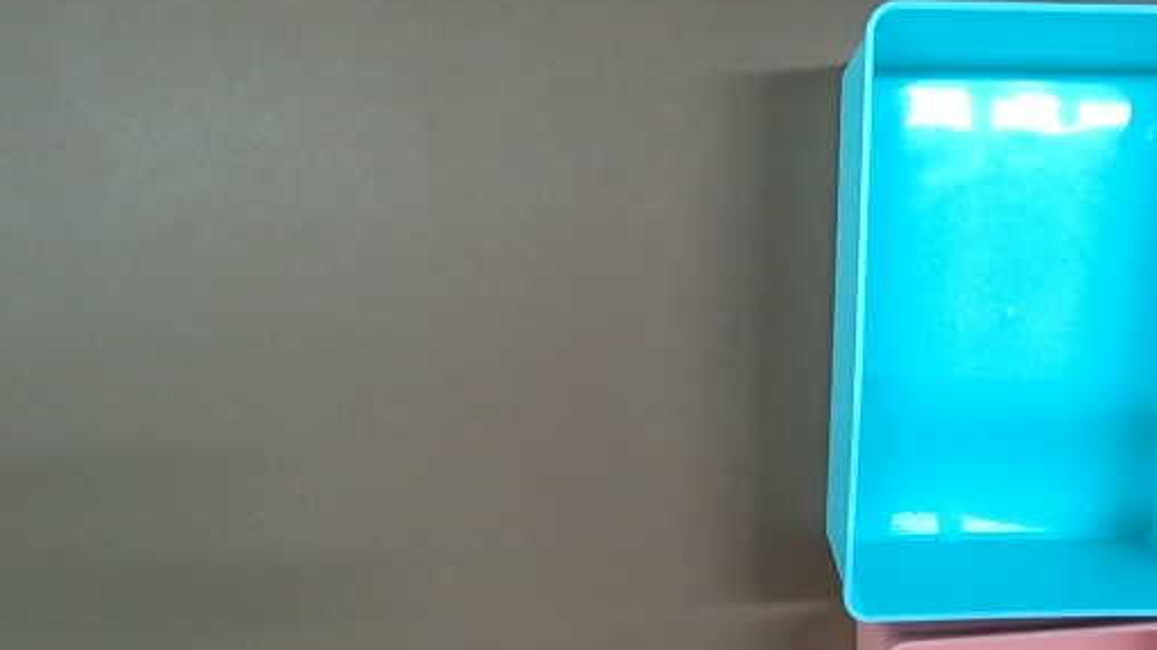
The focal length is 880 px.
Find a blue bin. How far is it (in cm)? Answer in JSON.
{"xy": [1081, 186], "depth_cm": 53.9}
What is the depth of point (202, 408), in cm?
53.1
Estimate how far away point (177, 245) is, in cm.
51.2
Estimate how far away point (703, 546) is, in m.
0.565
